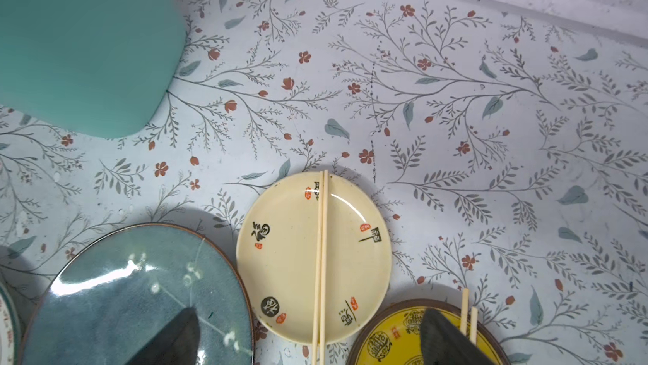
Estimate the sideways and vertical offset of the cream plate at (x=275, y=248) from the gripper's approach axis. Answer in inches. Left 1.5 inches, down 3.8 inches
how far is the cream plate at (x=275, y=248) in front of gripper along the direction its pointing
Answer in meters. Roughly 0.149 meters
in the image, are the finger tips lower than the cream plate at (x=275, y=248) Yes
